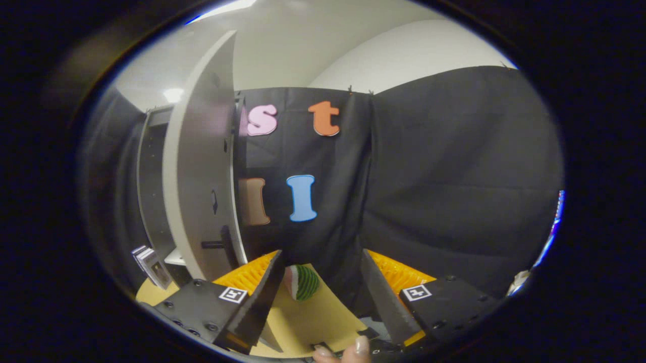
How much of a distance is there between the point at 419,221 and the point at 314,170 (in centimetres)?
61.0

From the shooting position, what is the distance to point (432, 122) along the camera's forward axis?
1.786ft

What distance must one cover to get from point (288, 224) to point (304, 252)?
23.5cm

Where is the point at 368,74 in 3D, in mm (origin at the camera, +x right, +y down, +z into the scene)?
(293, -919, 875)

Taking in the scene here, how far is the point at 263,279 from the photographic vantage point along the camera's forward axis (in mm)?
90

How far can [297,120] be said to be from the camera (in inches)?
32.62

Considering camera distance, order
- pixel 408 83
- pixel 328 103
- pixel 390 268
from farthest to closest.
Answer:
pixel 328 103 → pixel 408 83 → pixel 390 268

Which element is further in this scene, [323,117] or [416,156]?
[323,117]

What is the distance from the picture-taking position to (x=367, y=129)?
878 mm

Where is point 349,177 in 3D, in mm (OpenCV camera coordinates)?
(121, -65, 888)

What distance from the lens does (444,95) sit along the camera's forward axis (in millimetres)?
450

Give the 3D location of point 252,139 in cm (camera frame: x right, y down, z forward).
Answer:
(-41.1, -30.6, 81.3)

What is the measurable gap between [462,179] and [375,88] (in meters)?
0.82

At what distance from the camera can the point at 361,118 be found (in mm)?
858

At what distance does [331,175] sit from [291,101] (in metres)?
0.55

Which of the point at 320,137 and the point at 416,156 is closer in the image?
the point at 416,156

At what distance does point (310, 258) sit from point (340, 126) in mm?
933

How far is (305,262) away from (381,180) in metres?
0.76

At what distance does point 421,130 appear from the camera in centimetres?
60.5

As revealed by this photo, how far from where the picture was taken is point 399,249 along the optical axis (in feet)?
2.36

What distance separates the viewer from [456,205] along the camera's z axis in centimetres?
48.3

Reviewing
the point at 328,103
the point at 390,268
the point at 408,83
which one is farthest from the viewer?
the point at 328,103

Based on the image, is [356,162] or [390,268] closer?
[390,268]
